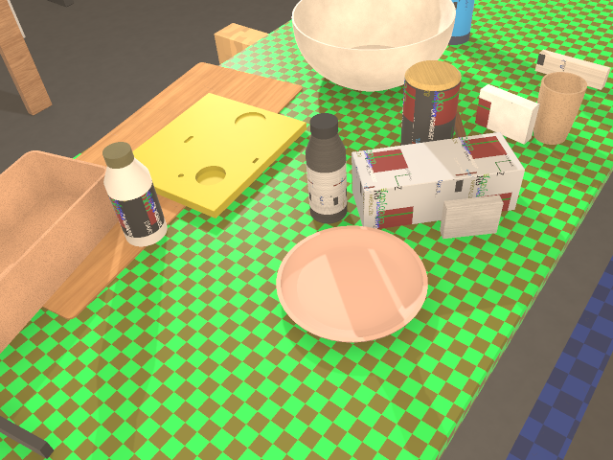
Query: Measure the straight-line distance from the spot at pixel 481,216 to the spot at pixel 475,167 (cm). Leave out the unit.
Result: 5.6
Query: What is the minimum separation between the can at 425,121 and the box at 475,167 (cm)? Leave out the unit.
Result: 1.9
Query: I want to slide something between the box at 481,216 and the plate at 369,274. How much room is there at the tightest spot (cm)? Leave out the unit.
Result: 4.6
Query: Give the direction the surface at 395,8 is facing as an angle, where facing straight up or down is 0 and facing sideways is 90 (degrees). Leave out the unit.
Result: 68
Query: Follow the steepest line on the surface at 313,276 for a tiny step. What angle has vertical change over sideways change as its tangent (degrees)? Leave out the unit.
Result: 0
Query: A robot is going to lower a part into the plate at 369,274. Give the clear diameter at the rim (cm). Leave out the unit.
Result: 14.9
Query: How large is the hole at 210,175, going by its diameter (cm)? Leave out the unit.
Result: 4.0
